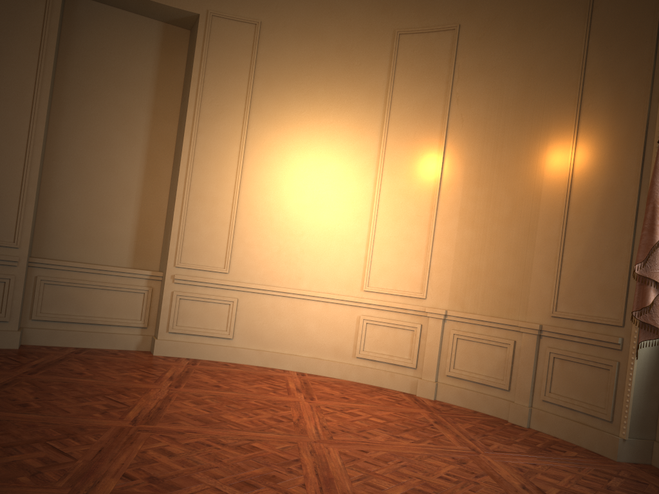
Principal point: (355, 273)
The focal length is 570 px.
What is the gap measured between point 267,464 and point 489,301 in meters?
2.93

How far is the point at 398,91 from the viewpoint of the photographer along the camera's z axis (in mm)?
6078

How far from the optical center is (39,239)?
19.9 feet

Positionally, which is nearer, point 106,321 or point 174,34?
point 106,321

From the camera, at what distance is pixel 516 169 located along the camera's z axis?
5281 mm

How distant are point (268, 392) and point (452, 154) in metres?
2.93

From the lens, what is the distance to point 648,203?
400 centimetres

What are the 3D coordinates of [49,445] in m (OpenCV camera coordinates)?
(-1.61, 0.90, 3.00)

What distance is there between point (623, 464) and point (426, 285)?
241 cm

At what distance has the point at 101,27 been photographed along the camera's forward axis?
6.24m

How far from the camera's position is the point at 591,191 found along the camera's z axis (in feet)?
15.3

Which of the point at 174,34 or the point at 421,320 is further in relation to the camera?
the point at 174,34

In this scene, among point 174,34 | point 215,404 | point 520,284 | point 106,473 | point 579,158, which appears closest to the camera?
point 106,473

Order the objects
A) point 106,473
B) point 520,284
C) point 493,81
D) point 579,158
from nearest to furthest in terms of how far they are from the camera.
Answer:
point 106,473 < point 579,158 < point 520,284 < point 493,81

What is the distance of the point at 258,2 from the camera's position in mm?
6317

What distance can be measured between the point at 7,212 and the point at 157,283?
1604mm

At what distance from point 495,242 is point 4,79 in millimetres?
4816

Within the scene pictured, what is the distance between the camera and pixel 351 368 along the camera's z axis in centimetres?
605

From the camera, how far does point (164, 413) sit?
3.88m

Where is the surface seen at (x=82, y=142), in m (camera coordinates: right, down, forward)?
(-2.97, -1.42, 6.21)

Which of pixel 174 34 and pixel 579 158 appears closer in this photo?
pixel 579 158

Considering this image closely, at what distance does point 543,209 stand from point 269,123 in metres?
3.11

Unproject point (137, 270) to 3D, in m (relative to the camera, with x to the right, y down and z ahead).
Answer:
(-2.38, -0.03, 6.22)
